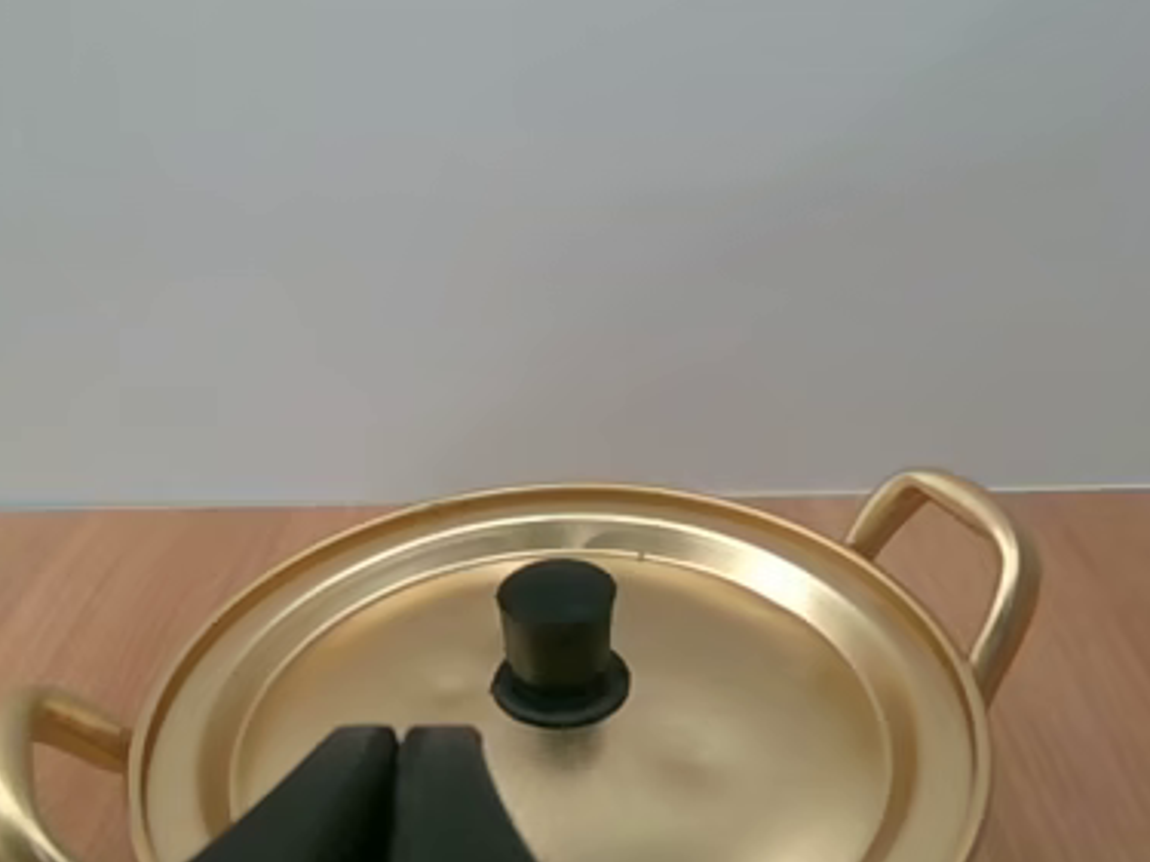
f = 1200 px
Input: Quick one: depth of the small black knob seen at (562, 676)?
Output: 8.8 inches
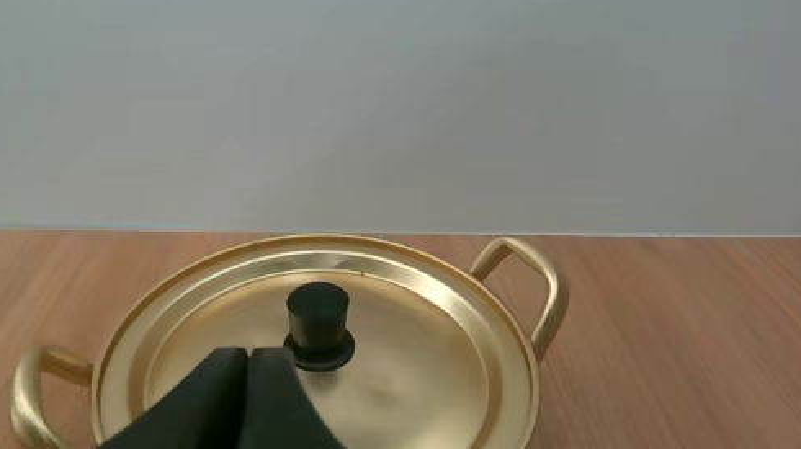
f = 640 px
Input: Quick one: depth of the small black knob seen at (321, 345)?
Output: 8.8 inches
